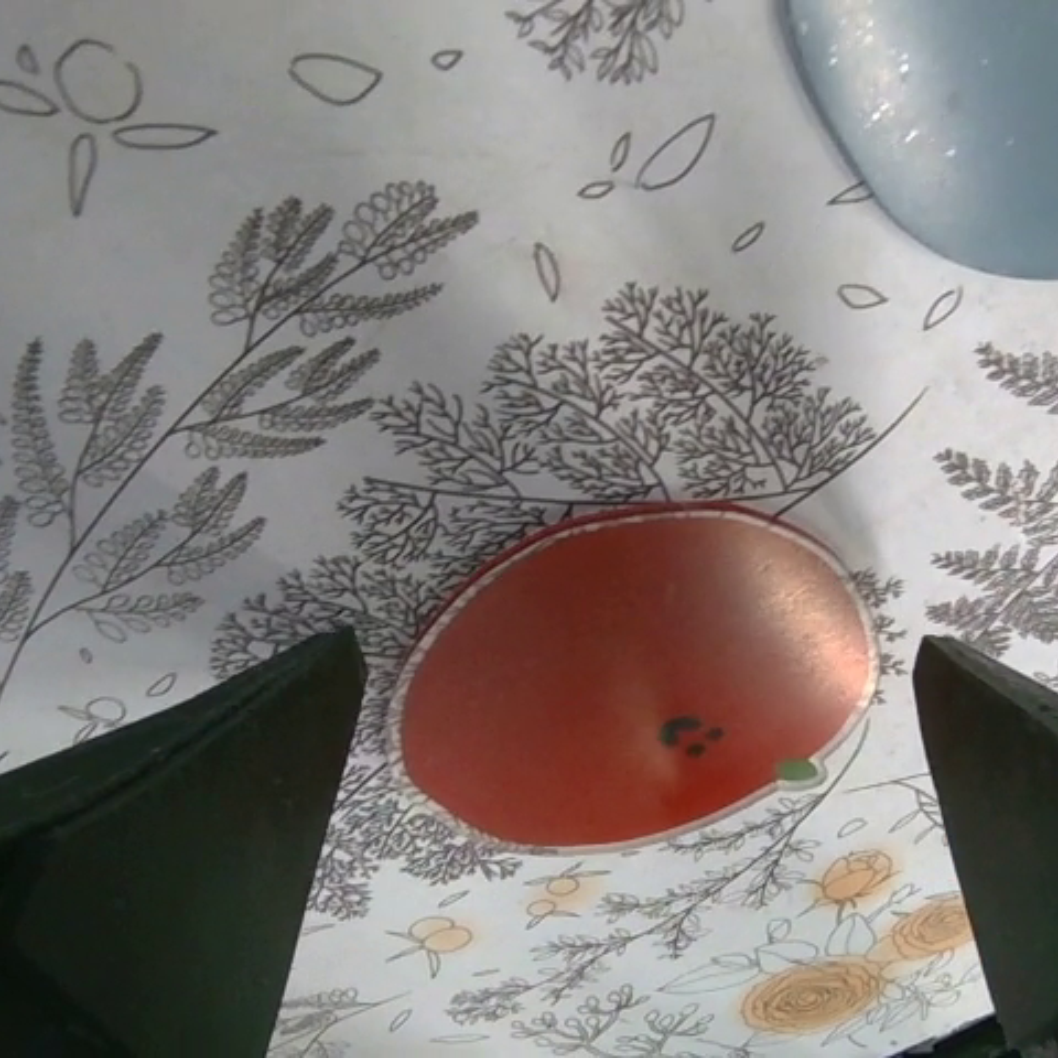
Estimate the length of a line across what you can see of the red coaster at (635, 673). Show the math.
Actual span ≈ 8.2 cm
Edges: (398, 726), (867, 622)
Apparent span = √((867 - 398)² + (726 - 622)²) = 480 px
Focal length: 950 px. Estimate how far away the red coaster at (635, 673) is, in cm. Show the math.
Depth = focal length × actual span / apparent span = 950 × 8.2 / 480 = 16.2 cm
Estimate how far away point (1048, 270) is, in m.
0.127
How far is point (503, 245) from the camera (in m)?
0.116
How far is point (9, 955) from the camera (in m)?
0.068
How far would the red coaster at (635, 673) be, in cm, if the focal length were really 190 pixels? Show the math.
Depth = focal length × actual span / apparent span = 190 × 8.2 / 480 = 3.2 cm
